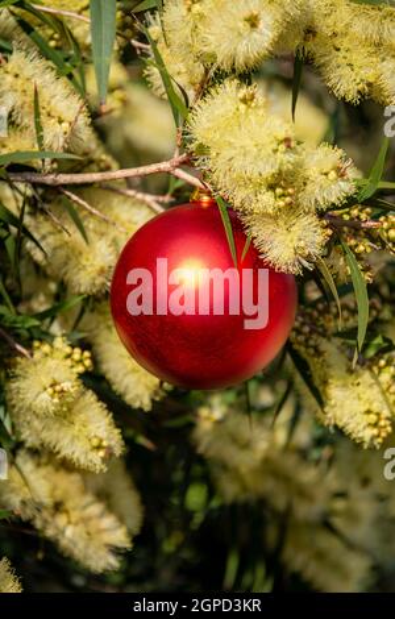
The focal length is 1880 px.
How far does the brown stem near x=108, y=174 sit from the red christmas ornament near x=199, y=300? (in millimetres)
About 56 millimeters apart.
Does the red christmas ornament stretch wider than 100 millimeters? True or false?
False.
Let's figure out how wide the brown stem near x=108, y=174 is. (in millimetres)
Somewhere near 3 millimeters.
